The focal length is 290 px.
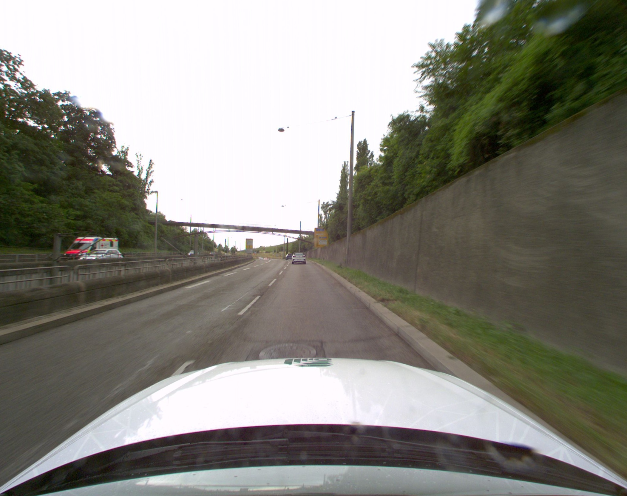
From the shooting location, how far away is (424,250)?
8.15 metres

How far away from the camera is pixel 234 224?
66.9 metres

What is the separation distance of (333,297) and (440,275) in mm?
3568

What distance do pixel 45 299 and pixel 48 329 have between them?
3.21ft

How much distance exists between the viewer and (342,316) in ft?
21.7

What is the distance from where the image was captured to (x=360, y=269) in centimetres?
1572

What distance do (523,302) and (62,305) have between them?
9270 mm

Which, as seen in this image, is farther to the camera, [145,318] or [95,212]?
[95,212]

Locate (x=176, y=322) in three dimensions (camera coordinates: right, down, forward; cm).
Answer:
(-296, 158, 616)

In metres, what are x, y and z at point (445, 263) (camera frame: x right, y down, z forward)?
(3.08, 0.36, 6.88)

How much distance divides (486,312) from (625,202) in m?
2.61

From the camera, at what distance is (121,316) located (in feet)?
21.9

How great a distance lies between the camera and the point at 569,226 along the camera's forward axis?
375 cm

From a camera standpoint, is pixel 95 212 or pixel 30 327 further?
pixel 95 212

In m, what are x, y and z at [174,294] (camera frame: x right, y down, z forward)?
(-4.94, 1.62, 10.11)

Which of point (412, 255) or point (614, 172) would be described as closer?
point (614, 172)

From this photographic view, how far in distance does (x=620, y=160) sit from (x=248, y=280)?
1371 cm

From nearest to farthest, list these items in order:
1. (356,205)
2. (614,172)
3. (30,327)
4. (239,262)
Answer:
(614,172) < (30,327) < (356,205) < (239,262)

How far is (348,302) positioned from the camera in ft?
28.0

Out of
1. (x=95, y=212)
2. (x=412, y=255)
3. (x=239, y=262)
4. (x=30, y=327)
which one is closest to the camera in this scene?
(x=30, y=327)

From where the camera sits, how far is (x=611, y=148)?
3.37 metres

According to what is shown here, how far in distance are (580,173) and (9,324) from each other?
944 centimetres

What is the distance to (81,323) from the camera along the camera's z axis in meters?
6.07
